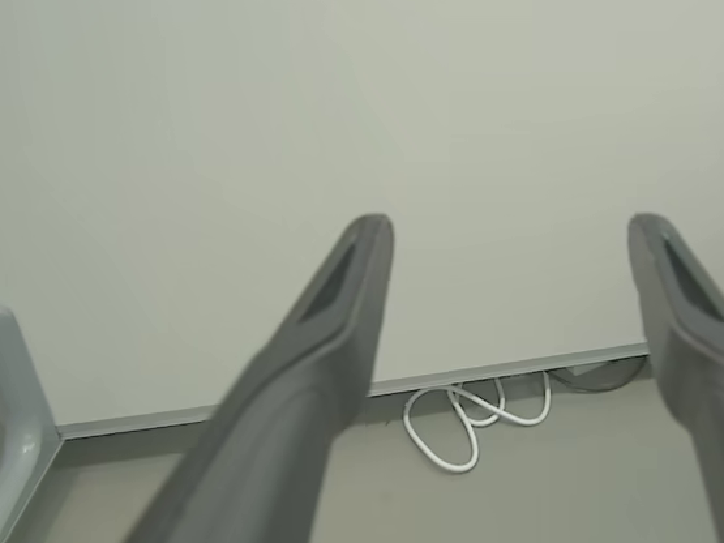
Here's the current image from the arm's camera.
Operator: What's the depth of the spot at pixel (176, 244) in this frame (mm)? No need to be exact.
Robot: 767
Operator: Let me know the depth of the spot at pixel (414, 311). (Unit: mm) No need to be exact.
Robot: 809
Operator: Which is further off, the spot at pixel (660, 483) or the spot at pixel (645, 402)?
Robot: spot at pixel (645, 402)
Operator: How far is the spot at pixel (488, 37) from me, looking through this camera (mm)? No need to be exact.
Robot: 642
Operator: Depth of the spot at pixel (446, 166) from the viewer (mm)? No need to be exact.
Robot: 715
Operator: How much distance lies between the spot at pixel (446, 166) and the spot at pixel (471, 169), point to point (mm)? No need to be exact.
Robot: 28
